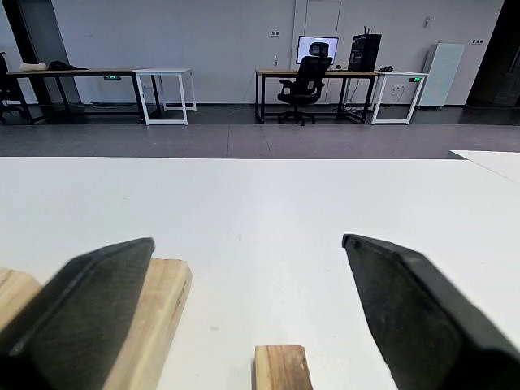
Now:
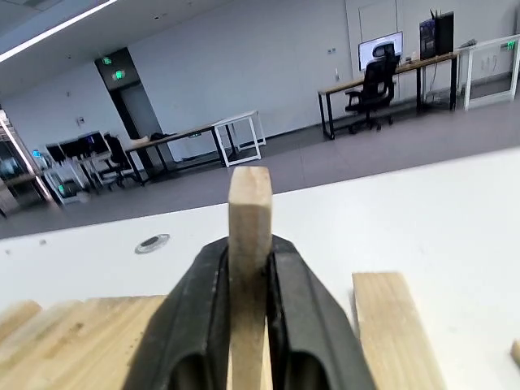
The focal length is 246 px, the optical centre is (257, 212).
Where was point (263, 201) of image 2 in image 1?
moved
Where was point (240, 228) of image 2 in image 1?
moved
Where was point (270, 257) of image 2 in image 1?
on the gripper
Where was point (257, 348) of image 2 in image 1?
out of view
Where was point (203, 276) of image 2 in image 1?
on the gripper
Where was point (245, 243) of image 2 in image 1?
moved
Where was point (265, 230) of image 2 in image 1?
moved
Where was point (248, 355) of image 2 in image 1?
out of view
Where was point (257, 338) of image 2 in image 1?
out of view
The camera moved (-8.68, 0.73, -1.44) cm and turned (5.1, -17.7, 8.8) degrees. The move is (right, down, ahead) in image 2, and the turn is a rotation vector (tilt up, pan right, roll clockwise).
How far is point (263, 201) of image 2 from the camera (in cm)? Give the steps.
Same point in image 1: it moved, so can't triangulate
Depth: about 7.2 cm
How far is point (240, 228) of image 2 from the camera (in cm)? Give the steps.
Same point in image 1: it moved, so can't triangulate
Depth: about 7.3 cm
